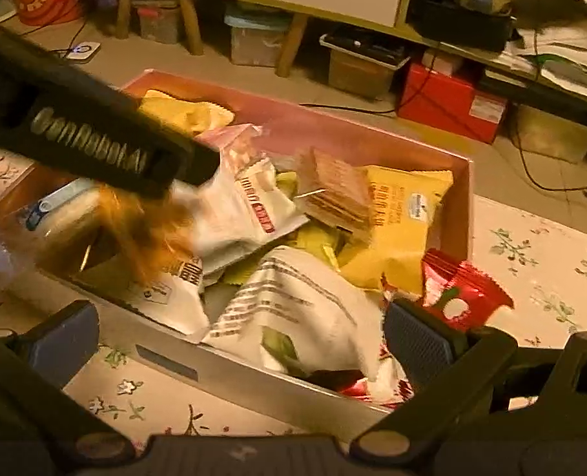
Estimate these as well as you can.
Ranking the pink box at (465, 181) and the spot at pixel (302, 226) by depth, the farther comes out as the pink box at (465, 181).
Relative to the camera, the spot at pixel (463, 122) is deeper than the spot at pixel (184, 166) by eighty-four centimetres.
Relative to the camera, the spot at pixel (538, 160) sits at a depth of ninety-seven centimetres.
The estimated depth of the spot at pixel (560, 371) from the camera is seven centimetres.
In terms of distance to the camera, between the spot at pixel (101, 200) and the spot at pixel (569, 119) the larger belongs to the spot at pixel (569, 119).
